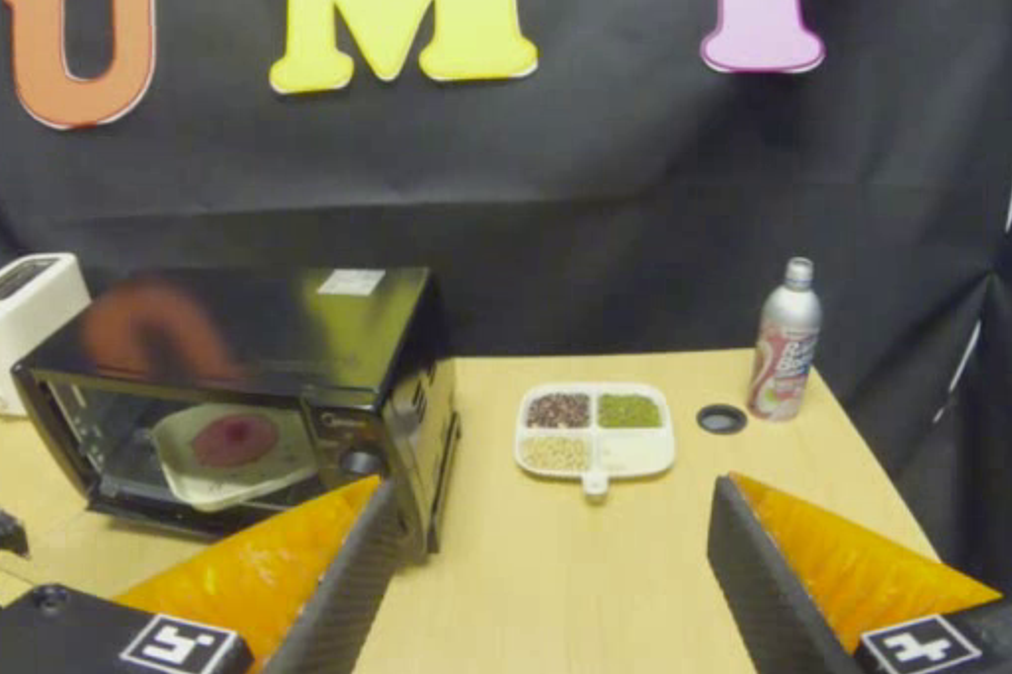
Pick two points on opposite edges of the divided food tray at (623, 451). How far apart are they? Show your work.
Actual size ≈ 15.7 cm
Opposite edges: (514, 439), (674, 439)
Size in pixels = 674 - 514 = 160 px
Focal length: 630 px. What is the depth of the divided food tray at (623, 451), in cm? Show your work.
Depth = focal length * actual size / size in pixels = 630 * 15.7 / 160 = 61.8 cm
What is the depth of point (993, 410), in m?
0.78
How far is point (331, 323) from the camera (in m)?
0.47
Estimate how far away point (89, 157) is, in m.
0.69
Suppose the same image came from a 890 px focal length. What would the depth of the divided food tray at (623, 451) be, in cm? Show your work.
Depth = focal length * actual size / size in pixels = 890 * 15.7 / 160 = 87.3 cm
